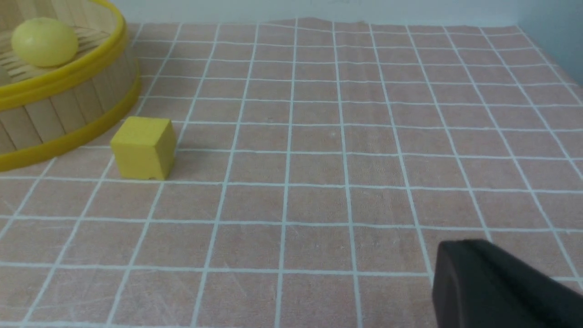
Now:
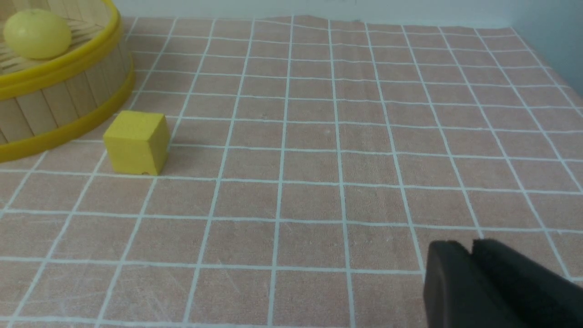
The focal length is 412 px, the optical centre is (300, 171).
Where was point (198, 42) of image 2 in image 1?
[203, 46]
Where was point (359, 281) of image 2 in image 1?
[366, 284]
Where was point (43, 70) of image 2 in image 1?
[50, 78]
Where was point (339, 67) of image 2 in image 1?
[344, 69]
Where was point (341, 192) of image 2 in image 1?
[347, 195]
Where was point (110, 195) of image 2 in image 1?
[118, 200]
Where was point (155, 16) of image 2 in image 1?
[160, 21]
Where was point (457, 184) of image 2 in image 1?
[464, 184]
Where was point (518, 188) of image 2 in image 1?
[525, 188]
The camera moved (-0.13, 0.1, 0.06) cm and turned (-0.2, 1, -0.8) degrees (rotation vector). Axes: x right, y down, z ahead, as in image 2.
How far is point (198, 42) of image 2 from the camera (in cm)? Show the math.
Same point in image 1: (203, 46)
Lens distortion: small
Corrected for the turn = (203, 46) rotated by (0.2, -1, 0.8) degrees = (197, 42)
Shift in x = 197 - 198 = -1 px, too small to triangulate
Depth ≈ 49.9 cm
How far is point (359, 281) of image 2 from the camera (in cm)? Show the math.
Same point in image 1: (366, 284)
Lens distortion: small
Corrected for the turn = (366, 284) rotated by (0.2, -1, 0.8) degrees = (357, 283)
Shift in x = 357 - 359 = -2 px, too small to triangulate
Depth ≈ 25.9 cm
